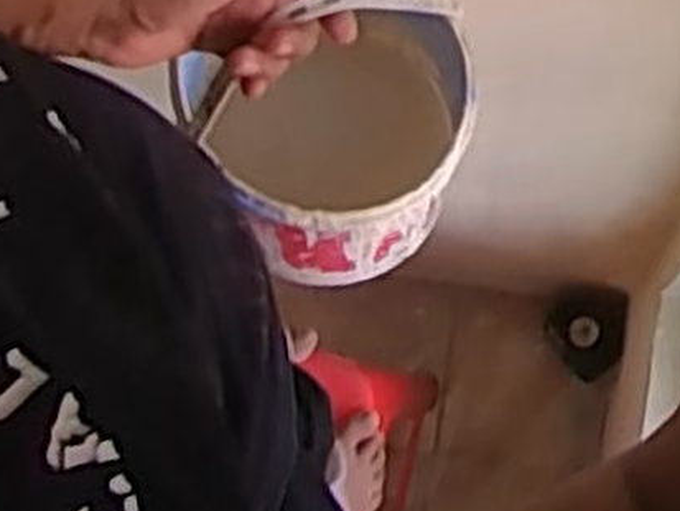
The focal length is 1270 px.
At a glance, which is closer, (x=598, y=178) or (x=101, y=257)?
(x=101, y=257)

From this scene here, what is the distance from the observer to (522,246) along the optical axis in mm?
1712

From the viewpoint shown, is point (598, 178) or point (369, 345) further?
point (369, 345)

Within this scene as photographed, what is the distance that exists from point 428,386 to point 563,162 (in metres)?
0.851

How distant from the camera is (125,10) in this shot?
0.576m

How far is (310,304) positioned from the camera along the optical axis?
215.3cm

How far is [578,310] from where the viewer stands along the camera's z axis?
186.9cm

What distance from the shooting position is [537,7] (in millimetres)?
941

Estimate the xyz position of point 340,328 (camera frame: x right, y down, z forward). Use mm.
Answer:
(0, 122, 2118)

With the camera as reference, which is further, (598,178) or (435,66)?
(598,178)

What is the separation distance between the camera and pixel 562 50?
1.009 meters

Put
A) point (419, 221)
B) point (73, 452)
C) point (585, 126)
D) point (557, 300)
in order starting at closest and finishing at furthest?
point (73, 452) → point (419, 221) → point (585, 126) → point (557, 300)

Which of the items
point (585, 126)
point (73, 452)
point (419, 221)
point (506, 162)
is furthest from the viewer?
point (506, 162)

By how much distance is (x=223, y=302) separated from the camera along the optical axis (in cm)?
51.1

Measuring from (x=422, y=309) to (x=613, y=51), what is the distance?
1.105 m

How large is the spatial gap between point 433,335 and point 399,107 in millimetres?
1187

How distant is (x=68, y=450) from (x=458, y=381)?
5.696 ft

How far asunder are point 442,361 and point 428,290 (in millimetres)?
118

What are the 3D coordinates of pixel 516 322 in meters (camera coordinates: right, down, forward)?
(0.276, 0.105, 1.977)

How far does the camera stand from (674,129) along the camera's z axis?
1.148m

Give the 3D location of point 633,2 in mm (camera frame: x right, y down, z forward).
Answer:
(214, -184, 910)

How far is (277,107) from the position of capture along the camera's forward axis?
0.921 m

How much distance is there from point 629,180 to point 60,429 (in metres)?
1.090
